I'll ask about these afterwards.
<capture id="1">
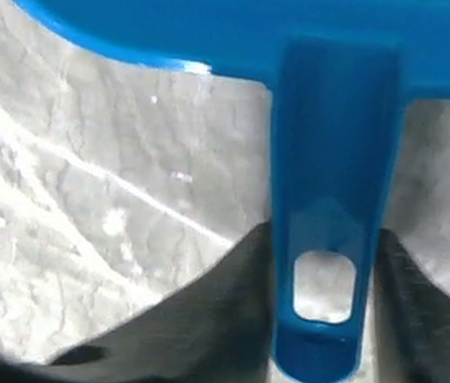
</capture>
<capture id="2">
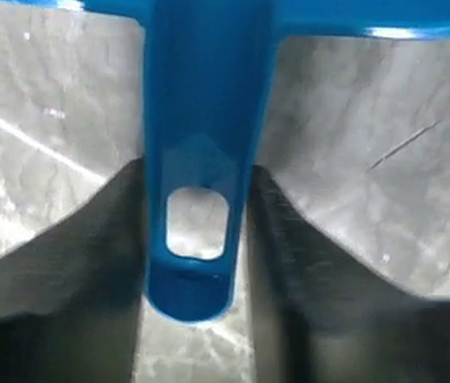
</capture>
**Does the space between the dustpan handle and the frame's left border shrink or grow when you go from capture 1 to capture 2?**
shrink

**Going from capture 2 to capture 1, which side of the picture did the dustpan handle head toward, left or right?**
right

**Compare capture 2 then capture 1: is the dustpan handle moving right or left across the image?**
right

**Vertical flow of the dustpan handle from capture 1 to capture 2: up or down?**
up

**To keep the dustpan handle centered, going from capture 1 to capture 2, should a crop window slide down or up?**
up

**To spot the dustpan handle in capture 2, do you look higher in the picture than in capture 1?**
yes

